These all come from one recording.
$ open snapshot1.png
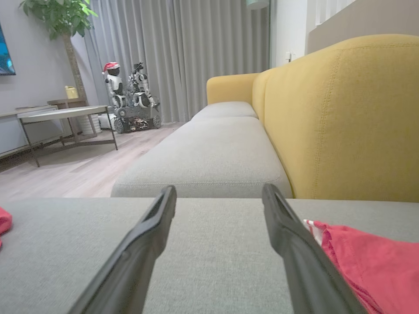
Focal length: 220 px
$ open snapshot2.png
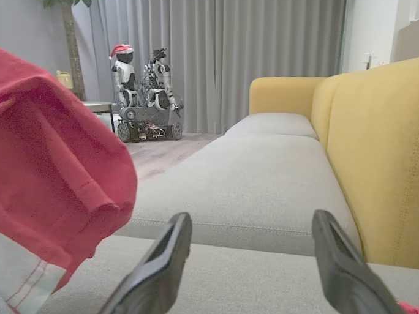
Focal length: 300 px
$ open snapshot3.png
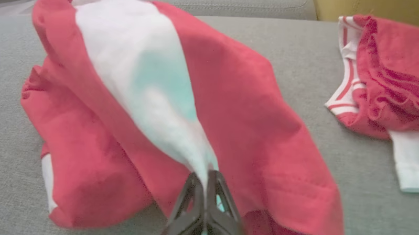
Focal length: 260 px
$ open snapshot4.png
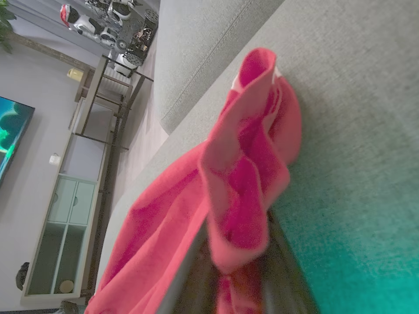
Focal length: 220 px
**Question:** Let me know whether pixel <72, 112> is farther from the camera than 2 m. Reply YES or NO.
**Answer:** YES

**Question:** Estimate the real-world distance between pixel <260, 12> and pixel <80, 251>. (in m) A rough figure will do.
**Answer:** Around 2.2 m

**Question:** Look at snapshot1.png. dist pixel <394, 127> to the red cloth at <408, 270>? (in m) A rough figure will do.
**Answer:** Around 0.4 m

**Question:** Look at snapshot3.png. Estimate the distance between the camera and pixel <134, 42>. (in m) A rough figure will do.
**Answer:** Around 0.1 m

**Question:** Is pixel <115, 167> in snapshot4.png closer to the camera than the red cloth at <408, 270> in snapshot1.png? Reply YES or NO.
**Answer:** NO

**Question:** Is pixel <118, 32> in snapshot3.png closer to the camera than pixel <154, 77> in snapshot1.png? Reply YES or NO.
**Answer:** YES

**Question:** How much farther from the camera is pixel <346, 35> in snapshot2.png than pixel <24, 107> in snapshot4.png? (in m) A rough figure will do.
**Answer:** 0.7 m

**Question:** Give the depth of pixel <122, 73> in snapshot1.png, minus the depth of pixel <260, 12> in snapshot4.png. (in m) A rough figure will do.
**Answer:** 3.5 m

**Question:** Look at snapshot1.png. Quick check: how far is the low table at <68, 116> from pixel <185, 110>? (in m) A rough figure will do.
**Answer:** Around 2.1 m

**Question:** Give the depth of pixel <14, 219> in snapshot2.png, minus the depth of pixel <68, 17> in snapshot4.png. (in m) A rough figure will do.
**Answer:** -2.8 m

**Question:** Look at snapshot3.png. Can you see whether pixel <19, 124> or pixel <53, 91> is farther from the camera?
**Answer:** Pixel <19, 124>

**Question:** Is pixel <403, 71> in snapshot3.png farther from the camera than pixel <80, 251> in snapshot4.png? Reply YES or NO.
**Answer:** NO

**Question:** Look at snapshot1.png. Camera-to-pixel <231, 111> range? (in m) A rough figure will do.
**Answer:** Around 1.9 m

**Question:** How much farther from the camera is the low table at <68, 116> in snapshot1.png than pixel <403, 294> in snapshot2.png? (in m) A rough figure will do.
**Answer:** 1.7 m

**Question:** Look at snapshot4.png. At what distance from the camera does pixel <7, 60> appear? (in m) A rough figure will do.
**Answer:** Around 2.7 m

